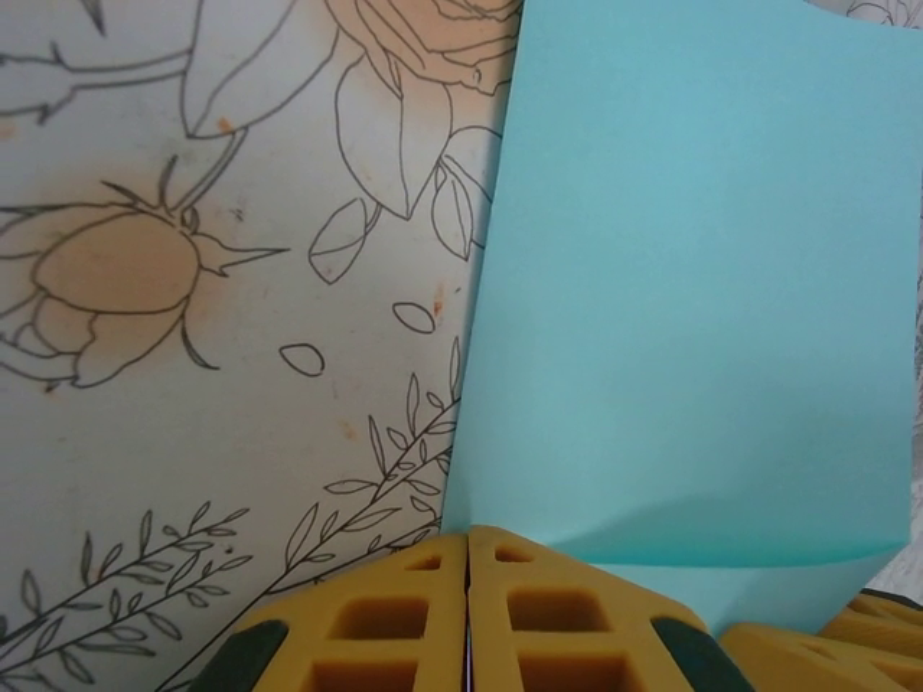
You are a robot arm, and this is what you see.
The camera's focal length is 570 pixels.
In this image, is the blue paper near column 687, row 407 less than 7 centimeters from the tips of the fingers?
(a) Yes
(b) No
a
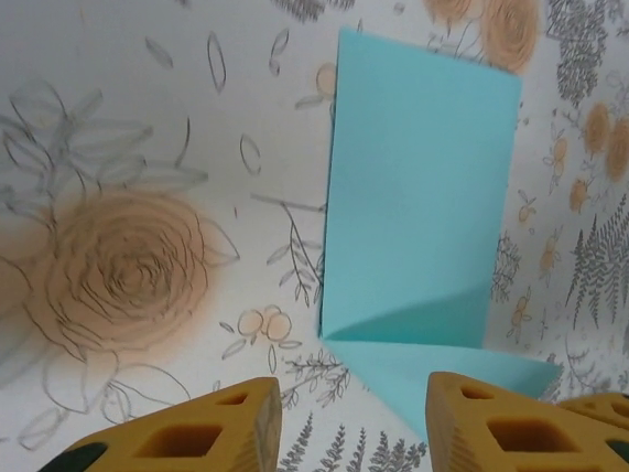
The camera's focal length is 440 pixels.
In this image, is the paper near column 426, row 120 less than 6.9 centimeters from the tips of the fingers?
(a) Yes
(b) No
b
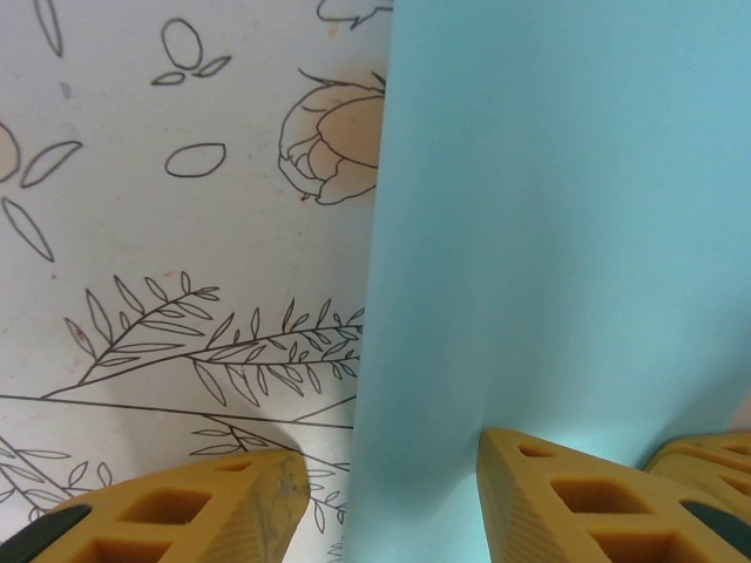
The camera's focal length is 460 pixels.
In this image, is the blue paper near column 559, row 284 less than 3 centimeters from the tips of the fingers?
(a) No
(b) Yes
a
